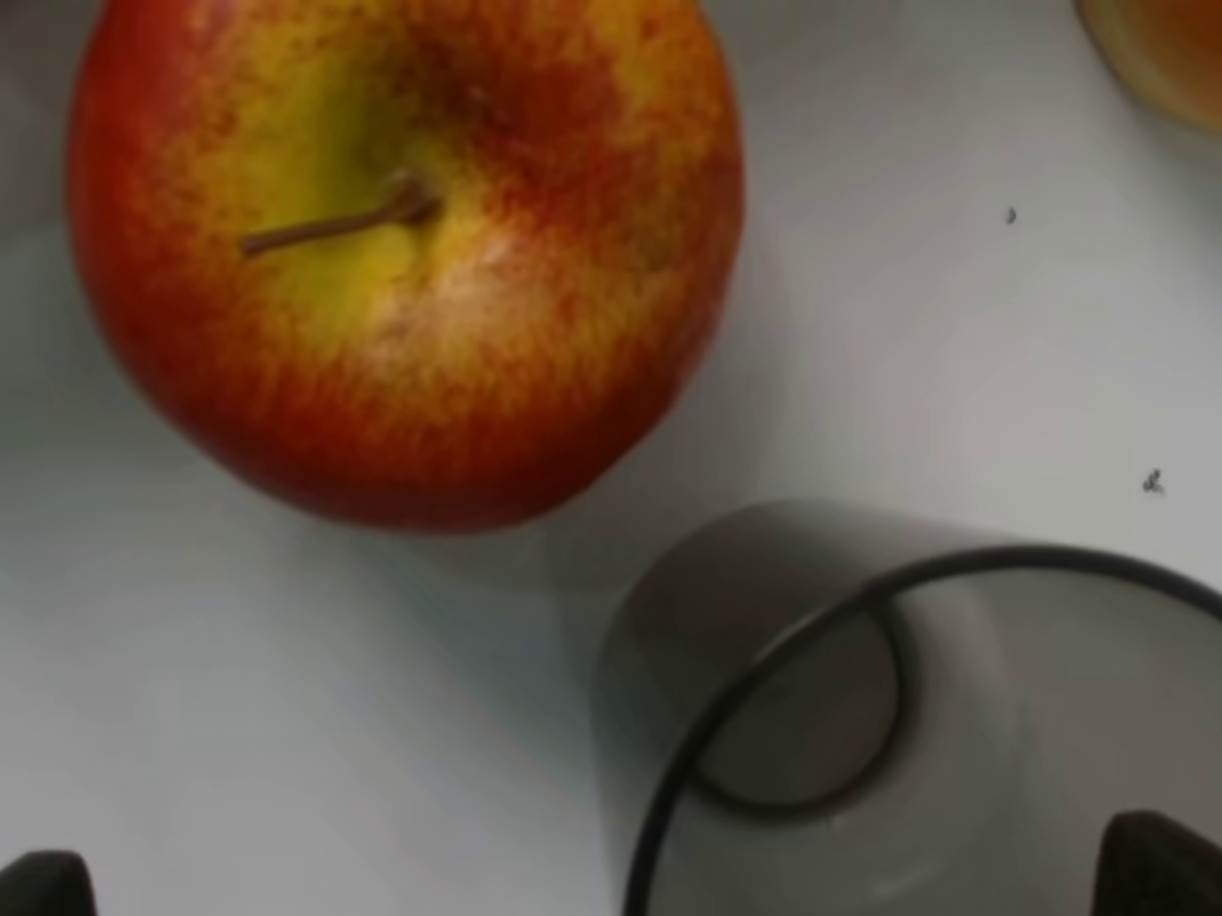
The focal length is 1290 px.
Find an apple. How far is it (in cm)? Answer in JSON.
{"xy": [406, 243], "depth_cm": 14.1}
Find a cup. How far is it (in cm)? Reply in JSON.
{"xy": [842, 721], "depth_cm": 23.4}
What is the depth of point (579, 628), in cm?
22.3
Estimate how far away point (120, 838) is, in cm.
21.8
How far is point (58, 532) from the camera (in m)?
0.211
